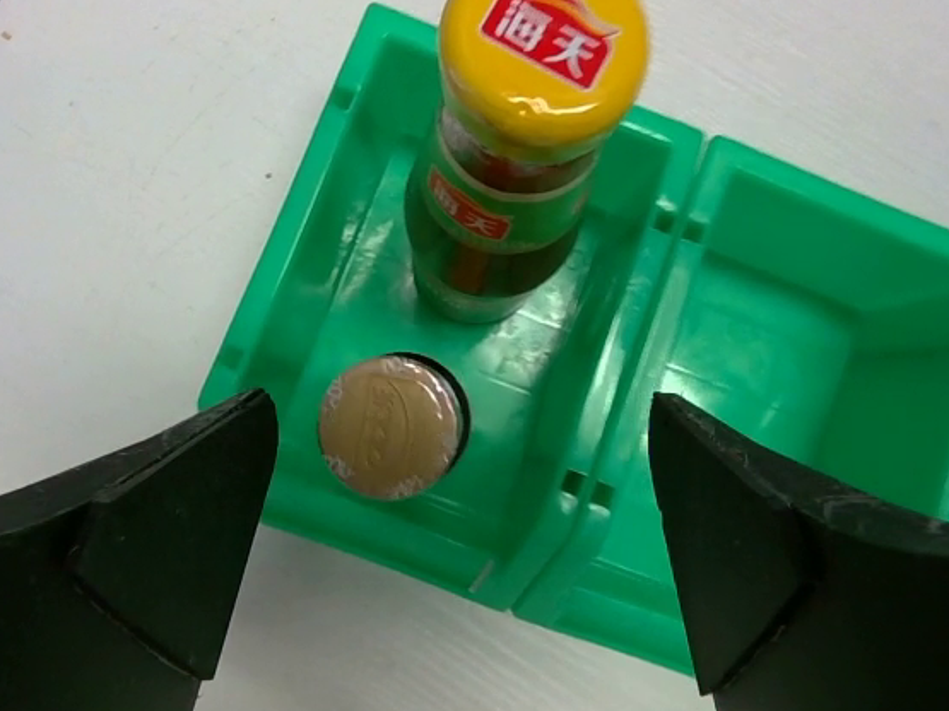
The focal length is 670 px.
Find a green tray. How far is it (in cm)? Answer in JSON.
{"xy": [855, 334], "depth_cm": 29.5}
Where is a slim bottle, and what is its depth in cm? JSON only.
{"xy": [542, 26], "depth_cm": 10.0}
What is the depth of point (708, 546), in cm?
10.7
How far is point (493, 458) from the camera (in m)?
0.28
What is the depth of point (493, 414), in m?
0.28
